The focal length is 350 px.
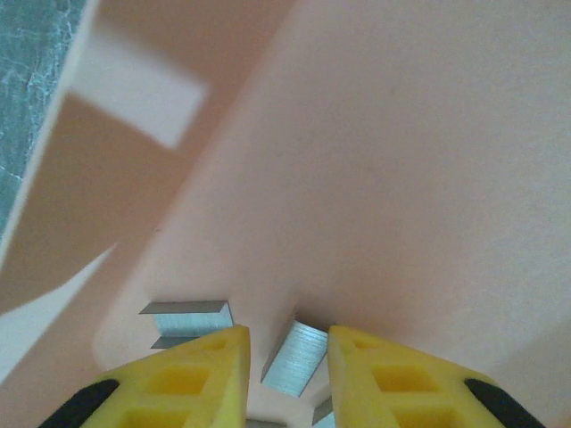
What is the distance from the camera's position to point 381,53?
7.0 cm

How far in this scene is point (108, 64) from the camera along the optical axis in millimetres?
83

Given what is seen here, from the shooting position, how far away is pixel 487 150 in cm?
7.3

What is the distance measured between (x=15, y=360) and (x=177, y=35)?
13.7 centimetres

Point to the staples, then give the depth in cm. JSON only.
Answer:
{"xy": [299, 356], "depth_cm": 9.4}

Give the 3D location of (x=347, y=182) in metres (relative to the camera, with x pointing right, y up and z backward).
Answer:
(0.014, 0.007, -0.081)

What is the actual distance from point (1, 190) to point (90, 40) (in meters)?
0.060

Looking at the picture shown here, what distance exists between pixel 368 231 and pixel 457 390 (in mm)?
37

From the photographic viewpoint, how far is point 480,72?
0.068 metres

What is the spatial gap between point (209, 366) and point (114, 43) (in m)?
0.076

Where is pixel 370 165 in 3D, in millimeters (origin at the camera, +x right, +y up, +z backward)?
(18, 10, -79)

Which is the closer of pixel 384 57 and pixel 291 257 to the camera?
pixel 384 57

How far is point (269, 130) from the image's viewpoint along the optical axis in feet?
0.264

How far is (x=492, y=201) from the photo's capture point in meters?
0.076

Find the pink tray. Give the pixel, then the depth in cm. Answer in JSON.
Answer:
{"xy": [375, 160], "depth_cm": 7.8}

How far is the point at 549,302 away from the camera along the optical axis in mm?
80

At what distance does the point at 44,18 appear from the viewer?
0.282 ft

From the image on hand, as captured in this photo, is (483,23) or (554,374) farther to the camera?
(554,374)
